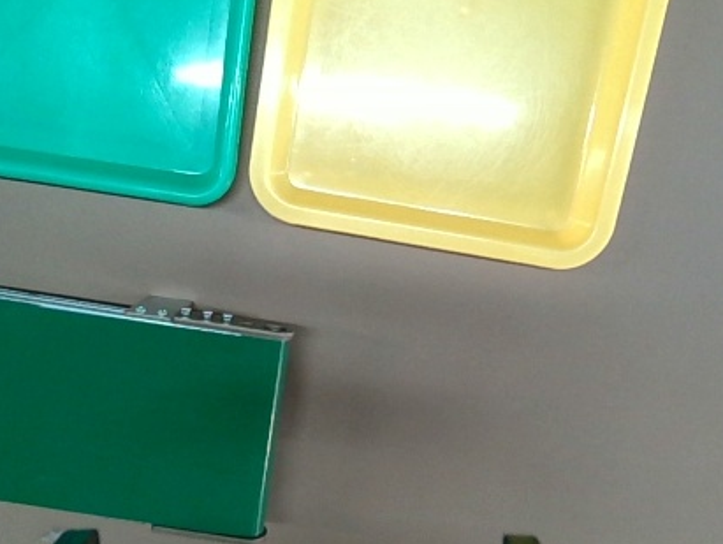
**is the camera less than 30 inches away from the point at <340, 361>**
yes

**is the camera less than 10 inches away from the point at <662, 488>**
no

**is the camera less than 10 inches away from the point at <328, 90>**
no

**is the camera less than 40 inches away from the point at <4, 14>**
yes

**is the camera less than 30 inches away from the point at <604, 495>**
yes

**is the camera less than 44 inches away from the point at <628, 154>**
yes

